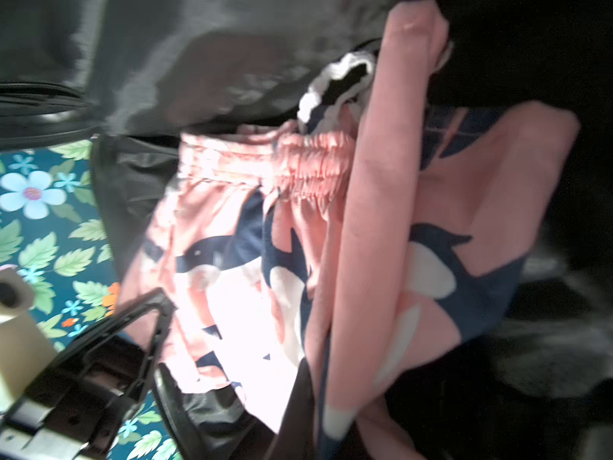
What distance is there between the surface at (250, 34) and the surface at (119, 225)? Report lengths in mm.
approximately 226 mm
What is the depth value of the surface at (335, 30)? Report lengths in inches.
approximately 3.6 in
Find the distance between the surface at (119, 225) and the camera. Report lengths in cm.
approximately 24.6 cm
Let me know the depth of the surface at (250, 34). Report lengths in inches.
approximately 3.6 in
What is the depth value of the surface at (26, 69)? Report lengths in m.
approximately 0.162 m
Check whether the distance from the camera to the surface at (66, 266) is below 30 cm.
no
